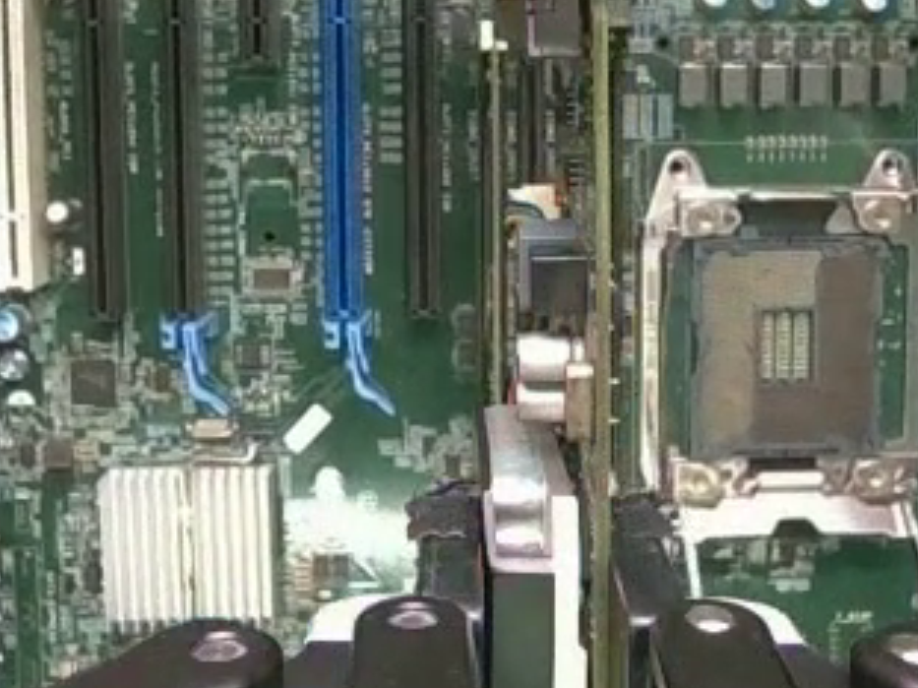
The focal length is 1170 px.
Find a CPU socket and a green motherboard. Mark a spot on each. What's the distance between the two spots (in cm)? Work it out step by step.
CPU socket: pixel (780, 332), depth ≈ 30.7 cm
Green motherboard: pixel (237, 225), depth ≈ 30.2 cm
Difference across the image ≈ 14.5 cm
Depth difference = 30.7 - 30.2 = 0.5 cm
Total distance = sqrt(difference across the image^2 + depth difference^2) = sqrt(14.5^2 + 0.5^2) = 14.5 cm
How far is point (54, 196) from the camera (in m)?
0.298
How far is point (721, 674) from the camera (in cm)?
9.9
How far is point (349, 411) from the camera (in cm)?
30.6
